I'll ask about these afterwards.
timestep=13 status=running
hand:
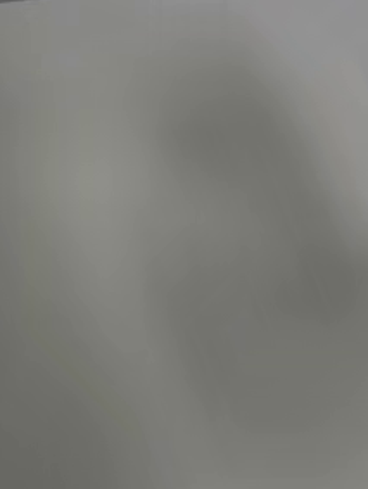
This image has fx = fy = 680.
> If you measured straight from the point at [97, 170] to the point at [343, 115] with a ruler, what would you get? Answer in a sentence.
The vector from the point at [97, 170] to the point at [343, 115] has a length of 9.8 inches.
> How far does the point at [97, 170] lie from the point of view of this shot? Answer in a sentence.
From where the picture was taken, the point at [97, 170] is about 25.5 inches away.
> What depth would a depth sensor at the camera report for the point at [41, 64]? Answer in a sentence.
Measured from the camera, the point at [41, 64] is 30.4 inches away.
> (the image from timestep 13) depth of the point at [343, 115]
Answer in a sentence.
From the look of it, the point at [343, 115] is 27.3 inches from the camera.
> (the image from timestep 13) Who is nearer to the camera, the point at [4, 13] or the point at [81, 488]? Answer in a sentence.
Between the point at [81, 488] and the point at [4, 13], the nearer to the camera turns out to be the point at [81, 488].
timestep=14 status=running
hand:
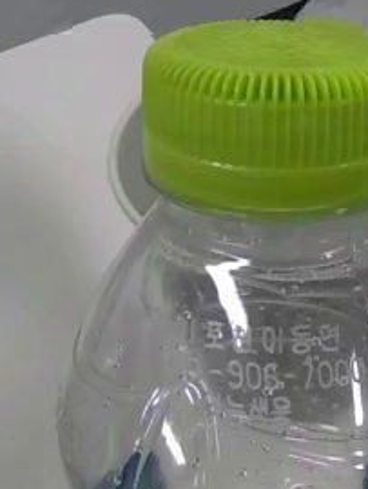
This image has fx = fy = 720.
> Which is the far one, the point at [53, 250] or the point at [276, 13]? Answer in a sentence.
As for the point at [53, 250] and the point at [276, 13], the farther away is the point at [276, 13].
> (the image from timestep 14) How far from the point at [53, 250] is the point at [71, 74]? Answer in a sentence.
The actual distance between the point at [71, 74] and the point at [53, 250] is close to 11.3 inches.
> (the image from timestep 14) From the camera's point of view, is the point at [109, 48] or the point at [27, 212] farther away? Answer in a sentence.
Depth comparison of the point at [27, 212] and the point at [109, 48]: the farther is the point at [109, 48].
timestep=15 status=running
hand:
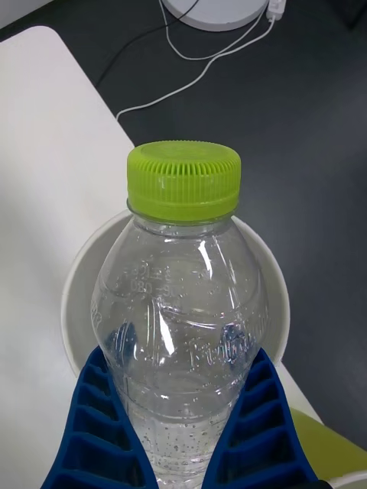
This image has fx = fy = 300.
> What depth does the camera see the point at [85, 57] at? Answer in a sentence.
Relative to the camera, the point at [85, 57] sits at a depth of 56.0 inches.
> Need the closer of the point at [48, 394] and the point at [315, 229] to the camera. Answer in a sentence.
For the point at [48, 394] versus the point at [315, 229], closer to the camera is the point at [48, 394].
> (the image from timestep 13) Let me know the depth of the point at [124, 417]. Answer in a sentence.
In camera coordinates, the point at [124, 417] has a depth of 18.1 inches.
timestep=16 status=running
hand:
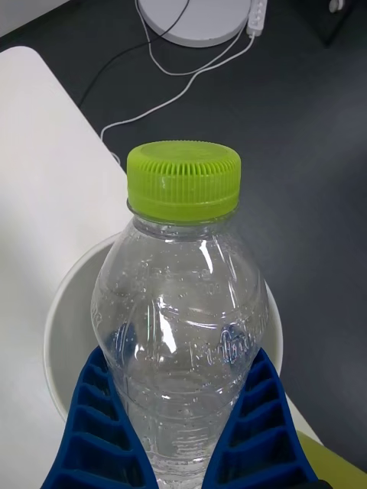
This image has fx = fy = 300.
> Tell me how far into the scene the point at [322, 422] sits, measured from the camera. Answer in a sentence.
The point at [322, 422] lies at roughly 45.4 inches from the camera.
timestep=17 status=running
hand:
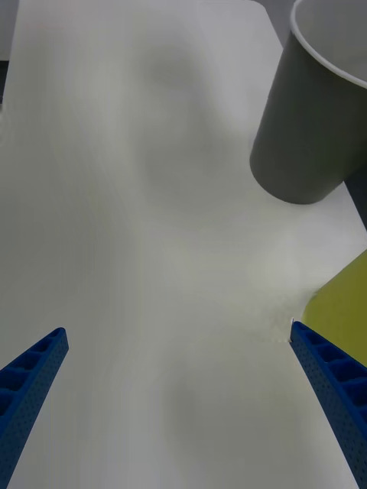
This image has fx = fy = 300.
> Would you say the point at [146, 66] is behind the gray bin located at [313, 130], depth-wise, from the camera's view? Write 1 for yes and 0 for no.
1
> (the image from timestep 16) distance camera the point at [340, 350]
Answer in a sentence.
The estimated depth of the point at [340, 350] from the camera is 47.6 inches.
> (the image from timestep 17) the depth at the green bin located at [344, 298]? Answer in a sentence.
The camera depth at the green bin located at [344, 298] is 12.5 inches.
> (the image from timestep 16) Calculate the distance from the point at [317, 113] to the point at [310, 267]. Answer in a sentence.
Taking depth into account, the point at [317, 113] and the point at [310, 267] are 29.7 inches apart.
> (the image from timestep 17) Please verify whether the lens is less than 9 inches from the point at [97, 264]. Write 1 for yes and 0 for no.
0
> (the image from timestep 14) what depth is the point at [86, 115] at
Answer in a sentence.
The camera sees the point at [86, 115] at a depth of 33.6 inches.
